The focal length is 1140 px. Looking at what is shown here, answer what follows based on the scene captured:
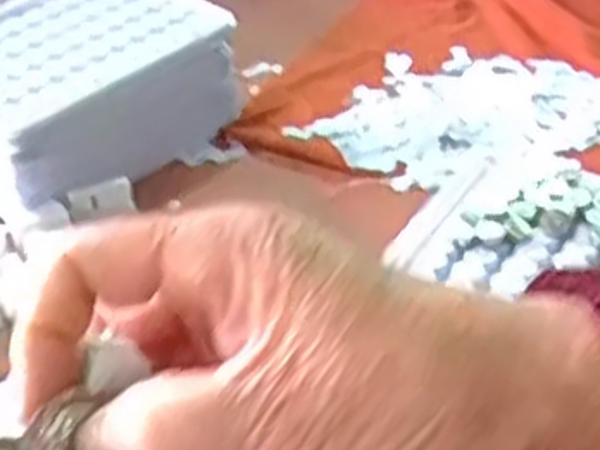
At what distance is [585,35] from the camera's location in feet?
2.058

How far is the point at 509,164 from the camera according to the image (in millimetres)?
507

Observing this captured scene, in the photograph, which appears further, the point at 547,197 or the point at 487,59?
the point at 487,59

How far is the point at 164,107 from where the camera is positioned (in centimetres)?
53.6

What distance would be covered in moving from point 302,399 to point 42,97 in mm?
282

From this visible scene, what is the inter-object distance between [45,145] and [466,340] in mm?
273

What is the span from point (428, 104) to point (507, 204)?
0.123 metres

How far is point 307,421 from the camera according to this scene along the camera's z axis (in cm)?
25.8

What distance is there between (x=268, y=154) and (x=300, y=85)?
0.068 meters

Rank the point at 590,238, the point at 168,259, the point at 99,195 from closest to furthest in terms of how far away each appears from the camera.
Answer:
the point at 168,259
the point at 590,238
the point at 99,195

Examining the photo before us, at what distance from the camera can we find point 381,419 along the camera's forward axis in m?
0.258

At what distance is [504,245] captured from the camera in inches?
17.71

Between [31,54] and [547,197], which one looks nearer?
[547,197]

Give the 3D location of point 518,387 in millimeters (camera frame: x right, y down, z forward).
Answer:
(50, 37, 261)

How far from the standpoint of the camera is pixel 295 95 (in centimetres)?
59.3

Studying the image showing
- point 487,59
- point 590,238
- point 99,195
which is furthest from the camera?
point 487,59

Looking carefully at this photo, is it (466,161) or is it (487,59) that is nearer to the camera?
(466,161)

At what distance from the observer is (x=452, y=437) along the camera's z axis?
0.260m

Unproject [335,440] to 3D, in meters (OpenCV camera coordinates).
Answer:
(0.008, 0.049, 0.260)

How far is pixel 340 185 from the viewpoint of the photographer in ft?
1.715

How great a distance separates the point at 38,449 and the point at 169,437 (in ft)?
0.116

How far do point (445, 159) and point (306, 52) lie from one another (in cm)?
14.3

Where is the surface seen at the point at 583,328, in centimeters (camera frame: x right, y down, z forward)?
(6.7, 2.5, 27.0)
